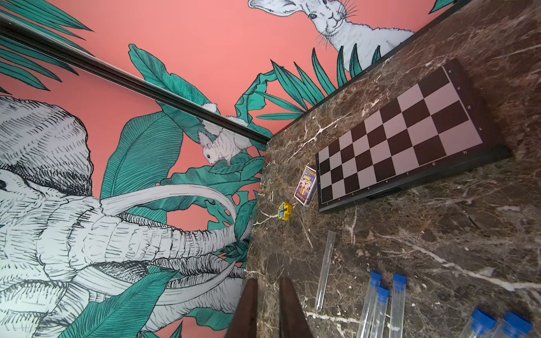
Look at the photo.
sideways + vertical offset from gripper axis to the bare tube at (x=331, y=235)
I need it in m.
0.132 metres to the right and 0.198 metres down
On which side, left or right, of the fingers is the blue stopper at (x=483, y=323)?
right
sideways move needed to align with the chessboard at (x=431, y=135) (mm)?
225 millimetres to the right
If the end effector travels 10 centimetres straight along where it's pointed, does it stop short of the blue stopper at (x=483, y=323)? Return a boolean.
false
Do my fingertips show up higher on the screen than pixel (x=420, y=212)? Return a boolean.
false
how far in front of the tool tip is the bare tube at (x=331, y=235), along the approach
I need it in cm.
~24.1 centimetres
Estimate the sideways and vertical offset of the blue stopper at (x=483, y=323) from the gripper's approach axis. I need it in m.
0.221 metres to the right and 0.126 metres down
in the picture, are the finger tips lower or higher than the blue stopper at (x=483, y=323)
higher
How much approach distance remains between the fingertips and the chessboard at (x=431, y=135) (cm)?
~19.6 centimetres
